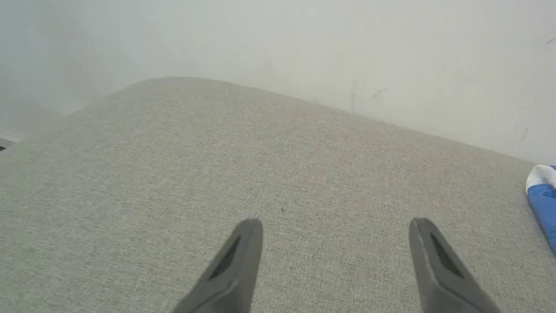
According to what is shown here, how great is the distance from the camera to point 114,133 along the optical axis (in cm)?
37.0

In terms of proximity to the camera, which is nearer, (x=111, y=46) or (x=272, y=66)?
(x=272, y=66)

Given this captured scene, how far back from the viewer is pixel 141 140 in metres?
0.356

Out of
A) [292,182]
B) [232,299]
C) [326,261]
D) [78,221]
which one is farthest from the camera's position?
[292,182]

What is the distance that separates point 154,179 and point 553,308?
0.301 meters

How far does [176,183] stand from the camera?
0.297m

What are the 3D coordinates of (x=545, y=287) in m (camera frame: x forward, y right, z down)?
(0.208, 0.181, 0.088)

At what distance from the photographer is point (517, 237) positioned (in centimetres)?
25.2

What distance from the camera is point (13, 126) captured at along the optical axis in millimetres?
946

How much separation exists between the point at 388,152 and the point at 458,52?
23.7 centimetres

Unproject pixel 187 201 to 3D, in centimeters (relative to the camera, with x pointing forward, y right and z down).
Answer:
(27.8, -6.4, 3.4)

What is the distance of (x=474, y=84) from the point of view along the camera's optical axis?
0.500 meters

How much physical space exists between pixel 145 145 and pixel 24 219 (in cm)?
11.0

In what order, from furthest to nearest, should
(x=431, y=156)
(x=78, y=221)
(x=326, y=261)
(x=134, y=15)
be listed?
(x=134, y=15)
(x=431, y=156)
(x=78, y=221)
(x=326, y=261)

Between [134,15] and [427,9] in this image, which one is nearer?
[427,9]

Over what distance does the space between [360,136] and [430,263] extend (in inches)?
12.68

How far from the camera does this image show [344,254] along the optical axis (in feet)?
0.763

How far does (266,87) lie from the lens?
2.086 ft

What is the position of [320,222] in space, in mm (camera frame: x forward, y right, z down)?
(260, 30, 48)

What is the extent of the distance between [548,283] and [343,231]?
0.488 ft

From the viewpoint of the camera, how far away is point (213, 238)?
0.245 meters

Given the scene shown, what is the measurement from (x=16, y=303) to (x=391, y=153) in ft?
1.022

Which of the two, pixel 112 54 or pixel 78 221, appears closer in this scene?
pixel 78 221
